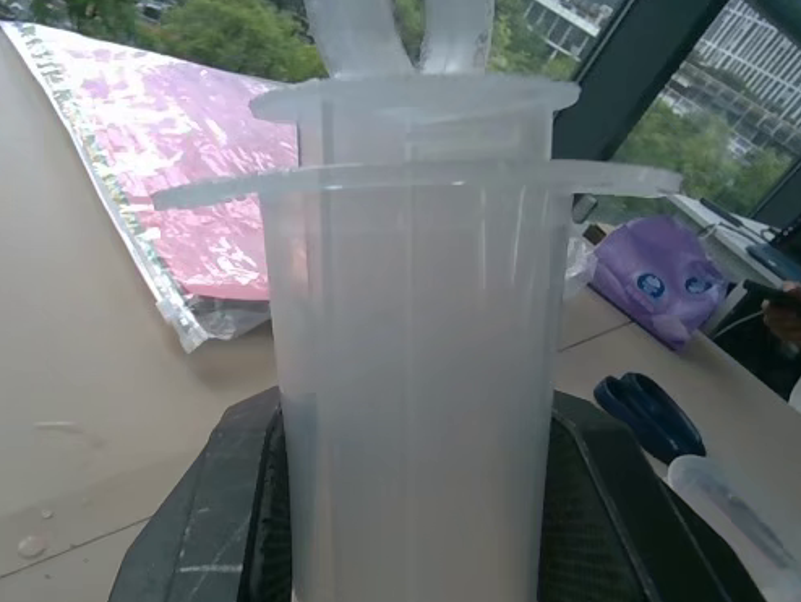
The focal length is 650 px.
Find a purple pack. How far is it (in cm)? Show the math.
Pixel: (654, 273)
Edges: (609, 234), (710, 313)
Size in the image = √((710 − 609)² + (313 − 234)²) = 128 px
Actual size ≈ 11.4 cm
Depth = focal length × actual size / size in the image = 650 × 11.4 / 128 = 57.9 cm
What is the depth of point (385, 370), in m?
0.071
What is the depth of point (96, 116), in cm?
35.7
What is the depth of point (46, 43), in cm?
39.0
